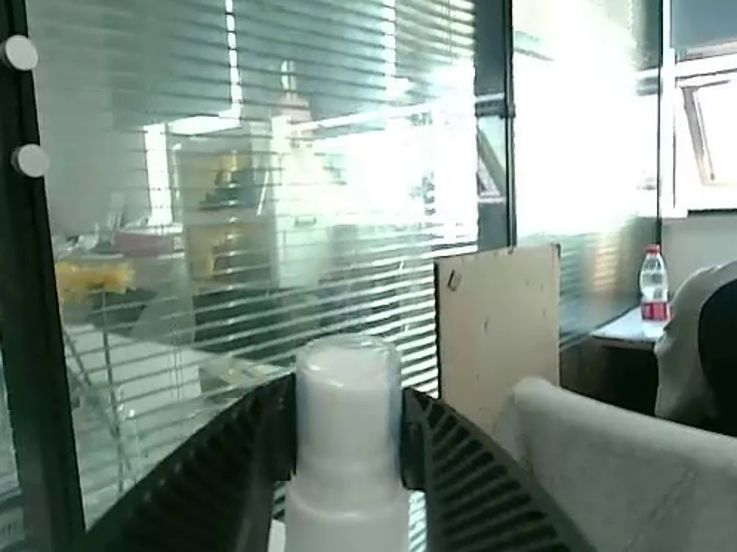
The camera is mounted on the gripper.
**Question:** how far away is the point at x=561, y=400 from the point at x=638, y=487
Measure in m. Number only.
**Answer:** 0.094

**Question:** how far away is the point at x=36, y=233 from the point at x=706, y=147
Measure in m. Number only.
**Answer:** 2.382

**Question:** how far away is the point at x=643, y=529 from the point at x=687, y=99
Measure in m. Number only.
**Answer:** 2.278

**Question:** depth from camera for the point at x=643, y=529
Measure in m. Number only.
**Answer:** 0.552

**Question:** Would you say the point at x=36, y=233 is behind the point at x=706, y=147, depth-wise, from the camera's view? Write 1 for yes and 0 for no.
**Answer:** 0

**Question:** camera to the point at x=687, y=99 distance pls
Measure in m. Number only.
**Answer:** 2.448

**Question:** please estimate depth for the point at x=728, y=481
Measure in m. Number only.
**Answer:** 0.500

